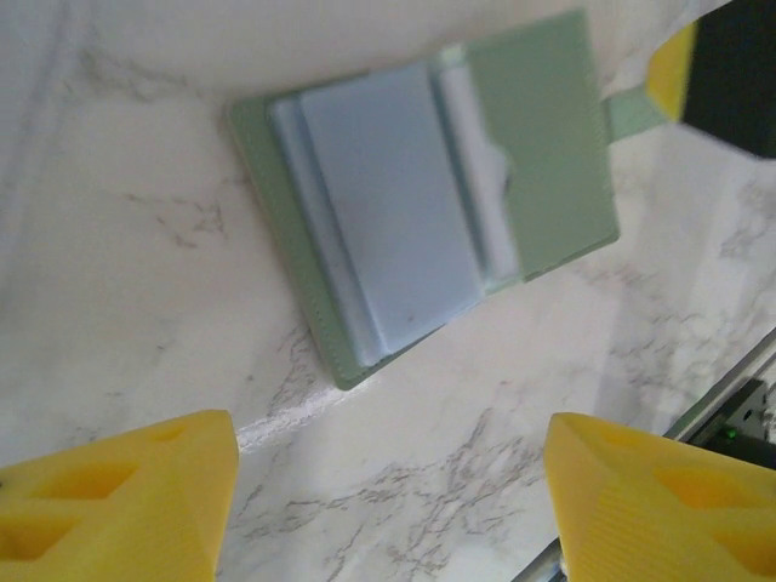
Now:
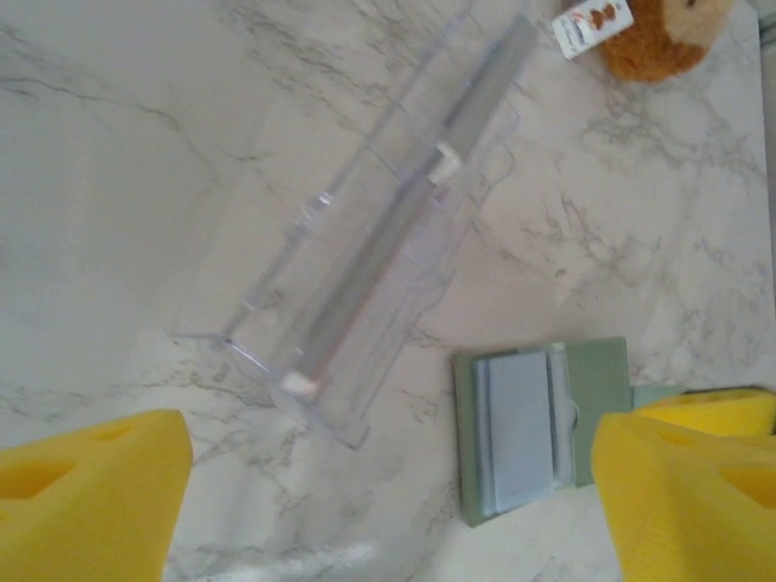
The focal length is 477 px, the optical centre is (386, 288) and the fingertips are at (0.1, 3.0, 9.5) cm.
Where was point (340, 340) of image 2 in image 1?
out of view
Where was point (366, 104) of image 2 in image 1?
out of view
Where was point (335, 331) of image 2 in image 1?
out of view
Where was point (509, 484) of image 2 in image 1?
[401, 304]
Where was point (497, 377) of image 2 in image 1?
[324, 124]
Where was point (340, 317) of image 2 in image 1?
out of view
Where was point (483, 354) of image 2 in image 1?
[288, 91]
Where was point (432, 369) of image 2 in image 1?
[189, 143]
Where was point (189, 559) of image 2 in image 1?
out of view
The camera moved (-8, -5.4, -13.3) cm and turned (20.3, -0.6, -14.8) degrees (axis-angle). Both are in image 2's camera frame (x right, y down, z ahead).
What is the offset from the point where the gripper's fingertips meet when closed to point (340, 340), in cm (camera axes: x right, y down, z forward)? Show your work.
Match in image 1: out of view, so can't triangulate
Depth by eye: about 15.1 cm
Right of the camera = (x - centre x) * depth / focal length = (340 - 386) * 15.1 / 477 = -1.5 cm
Down from the camera = (y - centre y) * depth / focal length = (340 - 288) * 15.1 / 477 = 1.6 cm
From the fingertips = (right, down, depth) - fingertips = (-1.5, 1.6, 15.1) - (0.1, 3.0, 9.5) = (-1.6, -1.4, 5.6) cm
If I closed now, would that point be between the fingertips? no
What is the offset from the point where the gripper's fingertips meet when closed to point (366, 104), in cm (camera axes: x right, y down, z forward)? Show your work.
Match in image 1: out of view, so can't triangulate
Depth by eye: about 27.5 cm
Right of the camera = (x - centre x) * depth / focal length = (366 - 386) * 27.5 / 477 = -1.2 cm
Down from the camera = (y - centre y) * depth / focal length = (104 - 288) * 27.5 / 477 = -10.6 cm
From the fingertips = (right, down, depth) - fingertips = (-1.2, -10.6, 27.5) - (0.1, 3.0, 9.5) = (-1.3, -13.6, 18.0) cm
If I closed now, would that point be between the fingertips? no
